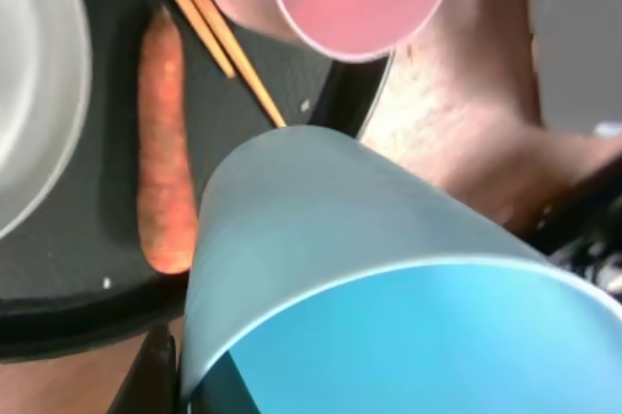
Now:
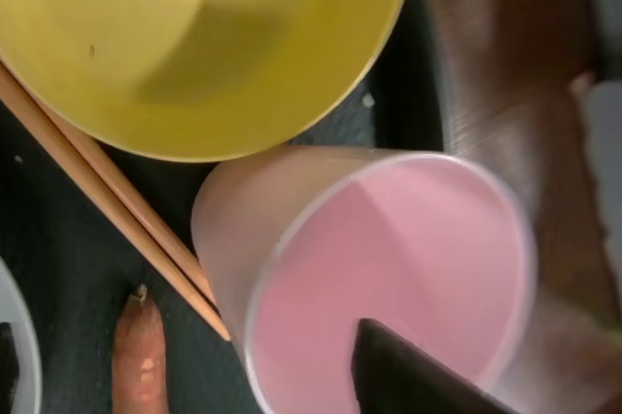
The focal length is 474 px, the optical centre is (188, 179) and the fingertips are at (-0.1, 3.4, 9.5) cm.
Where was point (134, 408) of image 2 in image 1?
[158, 103]
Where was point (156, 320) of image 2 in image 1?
[176, 34]
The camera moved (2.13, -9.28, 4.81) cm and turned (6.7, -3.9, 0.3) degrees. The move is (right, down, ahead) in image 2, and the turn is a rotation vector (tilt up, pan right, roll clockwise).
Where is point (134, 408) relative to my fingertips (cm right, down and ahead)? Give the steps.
Match in image 1: (158, 103)
Lens distortion: small
With the camera's turn undone = (158, 103) rotated by (-6.7, 3.9, -0.3) degrees = (190, 159)
Shift in y = 159 - 408 = -249 px
Pixels from centre = 159 - 179 = -20 px
Depth = (focal length · move down - pixels from centre · move ahead) / shift = (474 · (-9.28) - (-20) · 4.81) / (-249) = (-4398.72 - (-96.2)) / (-249) = -4302.52 / (-249) = 17.3 cm
Right of the camera = (x - centre x) · depth / focal length = (134 - 188) · 17.3 / 474 = -2.0 cm
Down from the camera = (y - centre y) · depth / focal length = (408 - 179) · 17.3 / 474 = 8.4 cm
Offset = (right, down, depth) - fingertips = (-2.0, 8.4, 17.3) - (-0.1, 3.4, 9.5) = (-1.9, 5.0, 7.8) cm
Is that point where the fingertips would close? no
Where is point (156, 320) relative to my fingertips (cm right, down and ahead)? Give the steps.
Match in image 1: (176, 34)
Lens distortion: small
With the camera's turn undone = (176, 34) rotated by (-6.7, 3.9, -0.3) degrees = (208, 93)
Shift in y = 93 - 320 = -227 px
Pixels from centre = 93 - 179 = -86 px
Depth = (focal length · move down - pixels from centre · move ahead) / shift = (474 · (-9.28) - (-86) · 4.81) / (-227) = (-4398.72 - (-413.66)) / (-227) = -3985.06 / (-227) = 17.6 cm
Right of the camera = (x - centre x) · depth / focal length = (156 - 188) · 17.6 / 474 = -1.2 cm
Down from the camera = (y - centre y) · depth / focal length = (320 - 179) · 17.6 / 474 = 5.2 cm
Offset = (right, down, depth) - fingertips = (-1.2, 5.2, 17.6) - (-0.1, 3.4, 9.5) = (-1.1, 1.8, 8.1) cm
Is that point where the fingertips would close? no
